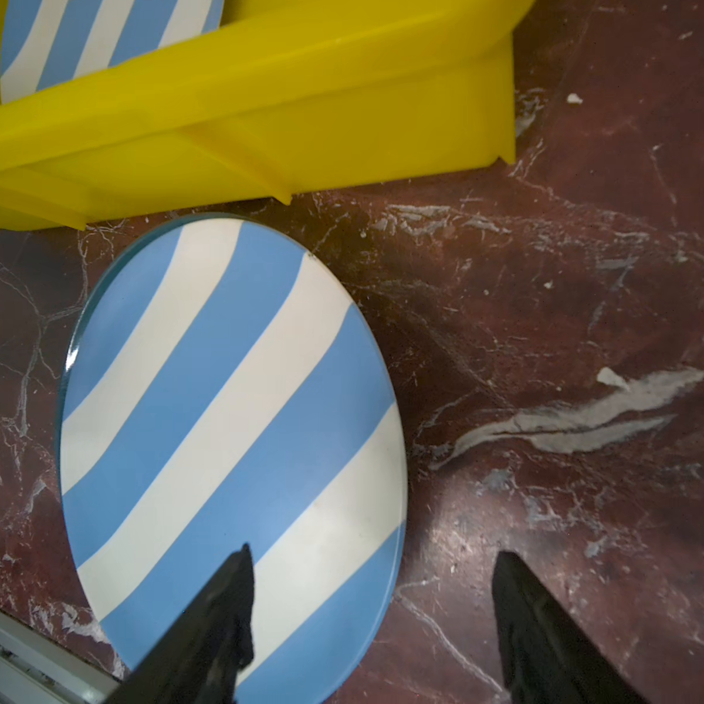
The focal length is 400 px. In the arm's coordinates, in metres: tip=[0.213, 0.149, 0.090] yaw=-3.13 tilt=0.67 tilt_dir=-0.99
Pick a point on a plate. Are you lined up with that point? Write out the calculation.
Plate: pixel (230, 450)
Going straight down, the gripper lands at: (439, 485)
Error right in the picture ≈ -0.089 m
Error up in the picture ≈ 0.012 m
Picture right, in the arm's axes = (cos(yaw), sin(yaw)) = (cos(-3.13), sin(-3.13)) = (-1.000, -0.012)
Picture up, in the arm's axes = (-sin(yaw), cos(yaw)) = (0.012, -1.000)
Move = error right · picture right + error up · picture up = -0.089 · (-1.000, -0.012) + 0.012 · (0.012, -1.000) = (0.089, -0.011) m
Goal = tip + move = (0.213, 0.149) + (0.089, -0.011) = (0.302, 0.138) m
Distance to move = √(0.089² + (-0.011)²) = 0.090 m
Lined up (within 0.02 m)? 0.090 ≥ 0.02, so no
